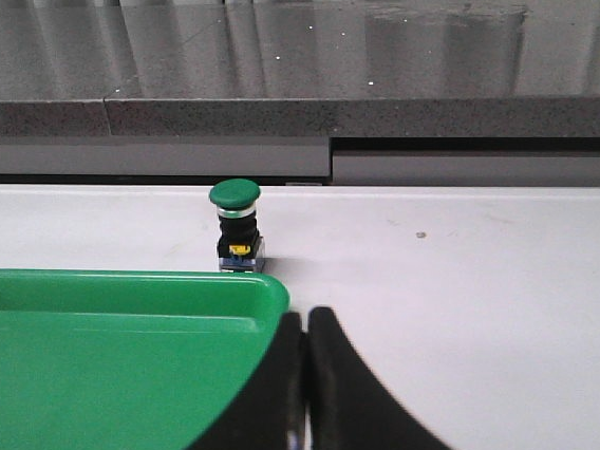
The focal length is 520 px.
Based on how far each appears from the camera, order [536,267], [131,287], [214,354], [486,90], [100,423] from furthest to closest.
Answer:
[486,90] → [536,267] → [131,287] → [214,354] → [100,423]

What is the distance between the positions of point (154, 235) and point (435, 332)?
0.876ft

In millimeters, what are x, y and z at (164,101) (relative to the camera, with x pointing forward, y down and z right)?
(511, -121, -134)

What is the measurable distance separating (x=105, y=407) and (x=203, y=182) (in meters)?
0.30

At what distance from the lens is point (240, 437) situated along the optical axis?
0.07 m

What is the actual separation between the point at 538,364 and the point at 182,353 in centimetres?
23.0

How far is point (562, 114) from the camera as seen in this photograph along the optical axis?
1.568 ft

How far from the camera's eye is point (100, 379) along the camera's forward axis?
0.34 metres

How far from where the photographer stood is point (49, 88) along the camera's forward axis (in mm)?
555

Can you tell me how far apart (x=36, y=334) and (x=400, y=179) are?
36.3cm

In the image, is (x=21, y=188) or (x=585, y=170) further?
(x=21, y=188)

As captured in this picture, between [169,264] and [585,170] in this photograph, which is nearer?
[169,264]

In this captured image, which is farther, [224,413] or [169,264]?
[169,264]

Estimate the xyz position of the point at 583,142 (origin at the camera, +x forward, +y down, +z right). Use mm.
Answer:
(516, -82, 281)

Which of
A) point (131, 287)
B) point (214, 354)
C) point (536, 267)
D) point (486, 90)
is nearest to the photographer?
point (214, 354)

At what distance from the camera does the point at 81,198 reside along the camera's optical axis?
54.8 cm

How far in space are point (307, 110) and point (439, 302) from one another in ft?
0.74

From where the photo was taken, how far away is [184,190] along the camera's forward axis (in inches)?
21.86

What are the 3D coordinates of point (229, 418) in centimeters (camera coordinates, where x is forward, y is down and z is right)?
(7.4, 2.7, -1.0)

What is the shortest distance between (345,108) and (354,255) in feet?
0.48

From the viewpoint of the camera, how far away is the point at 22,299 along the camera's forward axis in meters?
0.39

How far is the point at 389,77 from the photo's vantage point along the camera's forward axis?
1.796 feet

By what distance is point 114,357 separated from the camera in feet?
1.15
